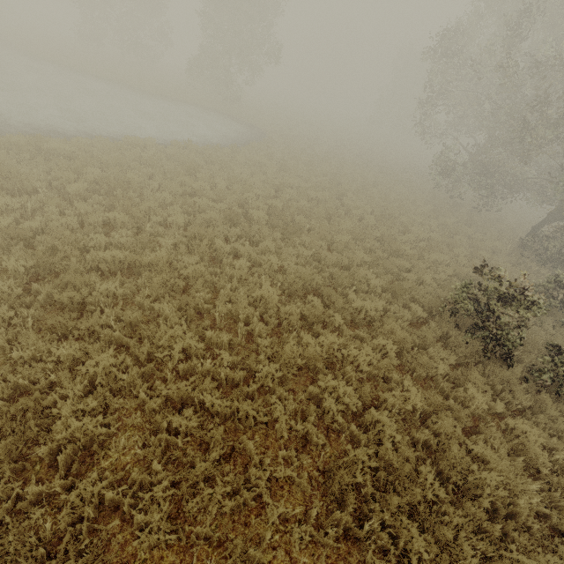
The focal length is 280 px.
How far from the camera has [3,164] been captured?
26.8 feet

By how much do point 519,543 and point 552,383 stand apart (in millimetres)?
4442

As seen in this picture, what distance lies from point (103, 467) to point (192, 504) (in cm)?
139

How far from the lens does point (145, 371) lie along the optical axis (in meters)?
4.94

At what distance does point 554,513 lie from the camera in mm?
4906

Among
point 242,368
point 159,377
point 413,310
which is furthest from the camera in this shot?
point 413,310

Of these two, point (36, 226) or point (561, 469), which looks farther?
point (36, 226)

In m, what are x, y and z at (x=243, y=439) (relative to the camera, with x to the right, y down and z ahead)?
(-0.62, 2.56, 4.59)

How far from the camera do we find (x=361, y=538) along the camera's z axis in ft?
13.2

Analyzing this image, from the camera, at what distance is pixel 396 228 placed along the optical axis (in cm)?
1361

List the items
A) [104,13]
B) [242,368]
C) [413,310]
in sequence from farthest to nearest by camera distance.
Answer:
[104,13]
[413,310]
[242,368]

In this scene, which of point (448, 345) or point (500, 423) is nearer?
point (500, 423)

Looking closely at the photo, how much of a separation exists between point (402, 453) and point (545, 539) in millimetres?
2726

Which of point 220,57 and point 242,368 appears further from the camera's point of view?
point 220,57

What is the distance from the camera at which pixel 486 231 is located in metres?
18.2

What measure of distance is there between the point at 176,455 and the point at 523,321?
8456mm

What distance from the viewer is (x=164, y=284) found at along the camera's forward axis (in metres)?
6.92

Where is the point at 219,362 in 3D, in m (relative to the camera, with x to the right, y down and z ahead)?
(-1.25, 1.62, 5.66)

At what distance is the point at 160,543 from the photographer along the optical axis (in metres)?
3.45

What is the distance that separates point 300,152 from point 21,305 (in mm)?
19678

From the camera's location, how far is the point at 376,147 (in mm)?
34438

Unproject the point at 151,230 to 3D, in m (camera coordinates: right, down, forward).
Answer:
(-3.88, -1.53, 8.36)
